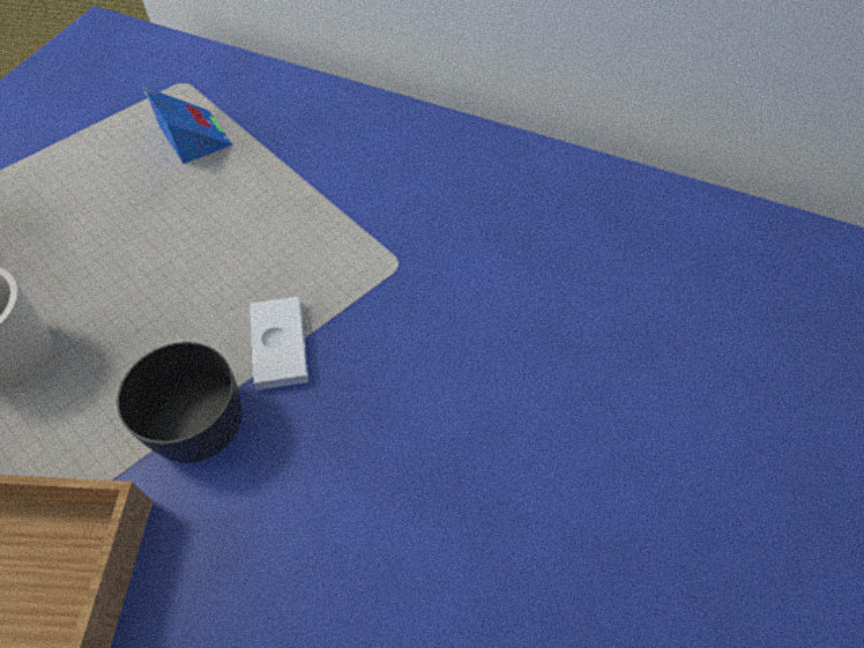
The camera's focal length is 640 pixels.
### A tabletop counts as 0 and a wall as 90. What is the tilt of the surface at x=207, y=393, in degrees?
About 0°

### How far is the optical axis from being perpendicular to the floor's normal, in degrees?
About 57°

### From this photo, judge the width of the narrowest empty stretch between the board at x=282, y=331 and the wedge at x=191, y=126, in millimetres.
About 168 mm

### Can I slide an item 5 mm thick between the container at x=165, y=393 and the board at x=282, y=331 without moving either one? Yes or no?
Yes

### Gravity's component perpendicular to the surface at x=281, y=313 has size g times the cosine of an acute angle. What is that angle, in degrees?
About 0°

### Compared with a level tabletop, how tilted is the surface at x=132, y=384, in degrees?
About 87°

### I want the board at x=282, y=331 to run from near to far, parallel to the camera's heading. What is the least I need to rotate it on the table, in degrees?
About 13°

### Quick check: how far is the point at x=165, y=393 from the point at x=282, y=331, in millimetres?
About 85 mm

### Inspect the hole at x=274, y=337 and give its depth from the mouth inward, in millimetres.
About 4 mm

